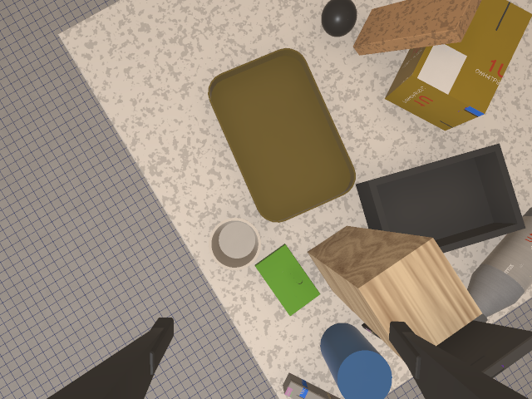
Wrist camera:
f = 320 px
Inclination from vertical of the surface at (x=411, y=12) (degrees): 37 degrees
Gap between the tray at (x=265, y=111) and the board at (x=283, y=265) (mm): 26 millimeters
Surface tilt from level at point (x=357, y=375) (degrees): 0 degrees
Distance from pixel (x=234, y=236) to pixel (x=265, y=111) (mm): 149 millimeters
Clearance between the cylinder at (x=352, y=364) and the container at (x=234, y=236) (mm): 119 millimeters
